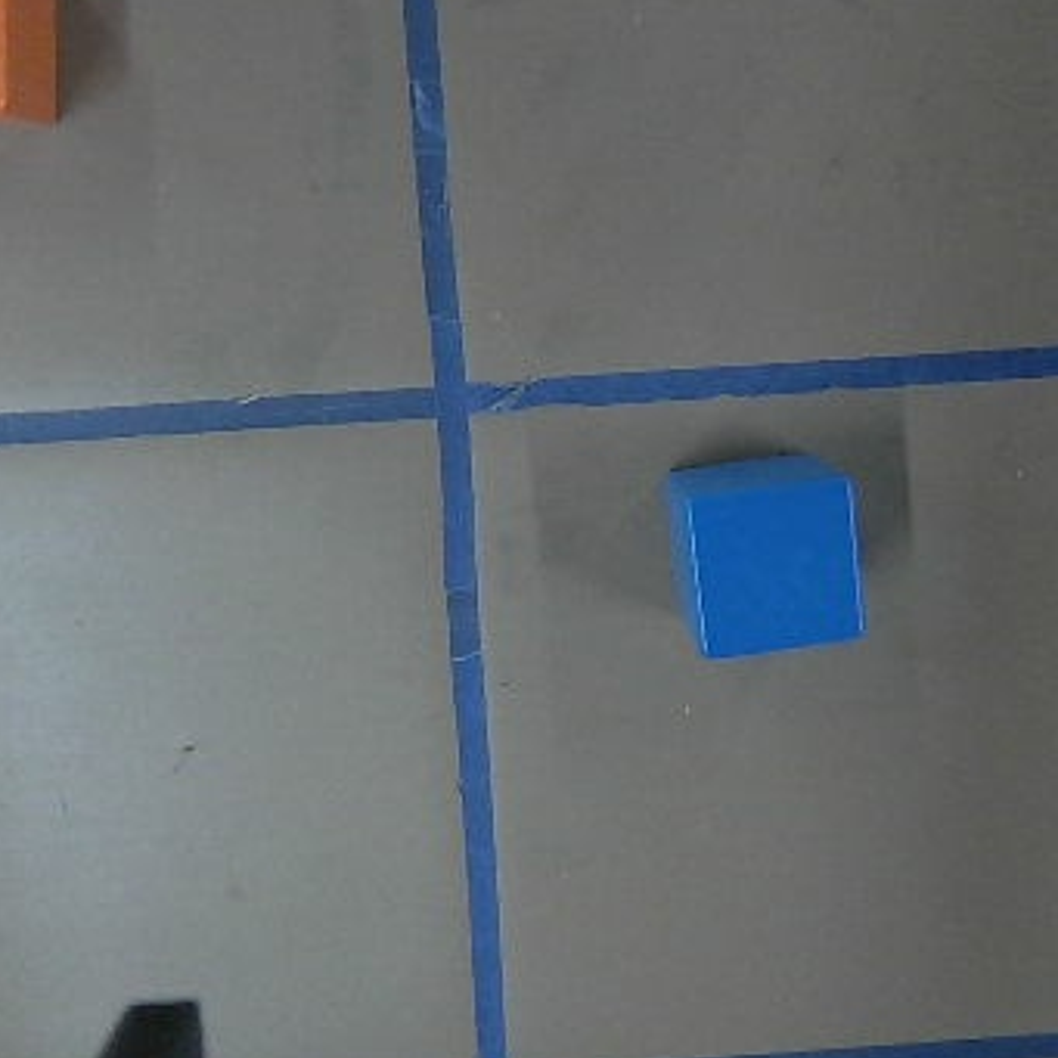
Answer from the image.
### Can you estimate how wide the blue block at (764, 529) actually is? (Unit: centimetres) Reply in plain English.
The true width of the blue block at (764, 529) is 5.1cm.

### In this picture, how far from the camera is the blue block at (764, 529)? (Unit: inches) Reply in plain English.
Looking through the camera, the blue block at (764, 529) is about 16.3in away.

